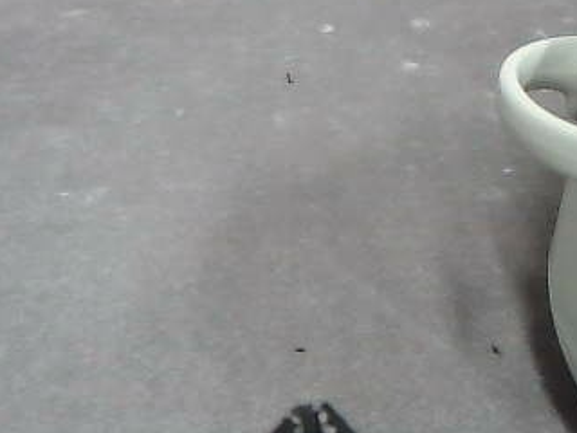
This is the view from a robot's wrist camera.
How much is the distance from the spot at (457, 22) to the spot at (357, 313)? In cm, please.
32.6
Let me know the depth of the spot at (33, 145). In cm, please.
45.9
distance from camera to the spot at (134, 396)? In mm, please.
293
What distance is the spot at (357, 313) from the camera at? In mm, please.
324
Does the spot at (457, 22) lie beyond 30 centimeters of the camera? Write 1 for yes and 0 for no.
1
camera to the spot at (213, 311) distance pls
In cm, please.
33.0
